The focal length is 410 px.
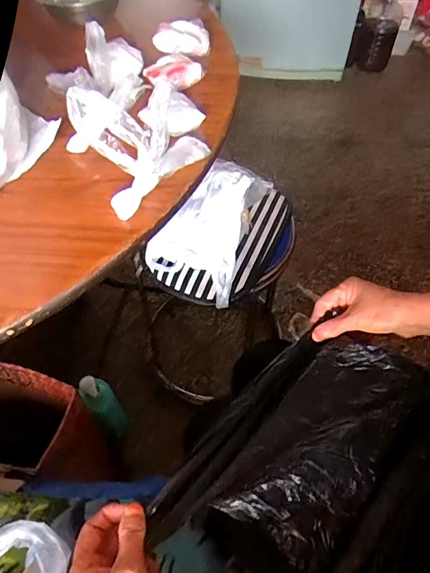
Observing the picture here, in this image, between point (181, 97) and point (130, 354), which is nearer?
point (181, 97)

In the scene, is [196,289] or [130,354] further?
[130,354]

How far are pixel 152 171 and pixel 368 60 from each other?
2351 mm

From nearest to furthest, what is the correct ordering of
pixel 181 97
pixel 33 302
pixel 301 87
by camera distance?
1. pixel 33 302
2. pixel 181 97
3. pixel 301 87

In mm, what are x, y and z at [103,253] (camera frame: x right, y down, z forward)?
(-93, -27, 342)

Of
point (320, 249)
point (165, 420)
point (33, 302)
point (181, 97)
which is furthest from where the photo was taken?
point (320, 249)

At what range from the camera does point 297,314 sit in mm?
1157

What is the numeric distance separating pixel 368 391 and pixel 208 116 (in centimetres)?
34.8

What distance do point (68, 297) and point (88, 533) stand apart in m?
0.21

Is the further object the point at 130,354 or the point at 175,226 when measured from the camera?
the point at 130,354

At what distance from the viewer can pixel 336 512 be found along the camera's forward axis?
0.39 m

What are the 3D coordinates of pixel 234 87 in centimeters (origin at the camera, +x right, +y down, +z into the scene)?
(2.3, -23.2, 47.9)

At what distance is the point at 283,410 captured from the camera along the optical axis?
0.44 meters

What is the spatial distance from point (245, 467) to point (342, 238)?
3.479 ft

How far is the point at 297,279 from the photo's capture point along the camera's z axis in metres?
1.26

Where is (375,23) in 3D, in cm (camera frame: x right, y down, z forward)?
(80.0, -131.1, 204.8)

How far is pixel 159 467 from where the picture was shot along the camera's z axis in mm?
1009

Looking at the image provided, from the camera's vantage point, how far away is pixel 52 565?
1.228 feet

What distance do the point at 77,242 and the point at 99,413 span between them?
59.3 cm

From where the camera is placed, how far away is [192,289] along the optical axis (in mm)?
685

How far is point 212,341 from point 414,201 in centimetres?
88.7

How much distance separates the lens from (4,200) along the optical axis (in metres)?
0.37

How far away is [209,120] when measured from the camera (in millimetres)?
447
